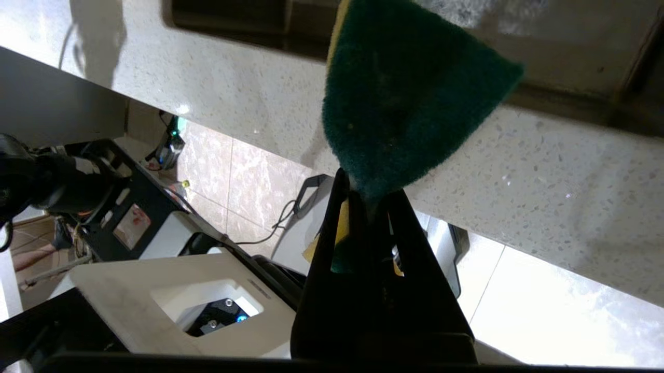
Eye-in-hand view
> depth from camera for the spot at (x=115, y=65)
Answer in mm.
460 mm
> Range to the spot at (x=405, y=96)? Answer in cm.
9.3 cm
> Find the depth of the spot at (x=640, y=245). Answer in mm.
219 mm
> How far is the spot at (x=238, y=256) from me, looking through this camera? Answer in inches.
19.5 in
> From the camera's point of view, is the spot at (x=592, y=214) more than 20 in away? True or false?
false
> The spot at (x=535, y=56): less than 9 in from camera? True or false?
false
